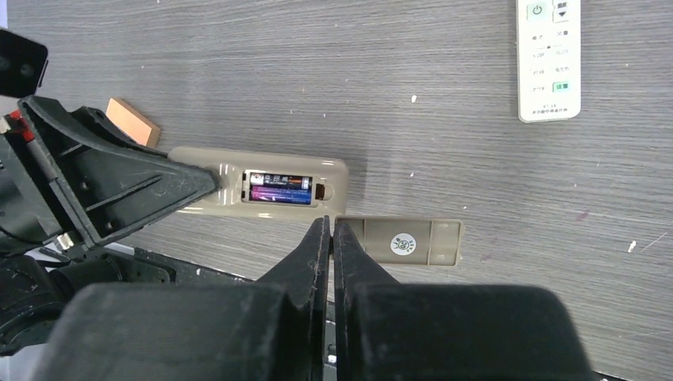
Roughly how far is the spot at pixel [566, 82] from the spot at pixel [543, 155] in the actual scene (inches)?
2.1
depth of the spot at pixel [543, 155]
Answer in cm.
25.0
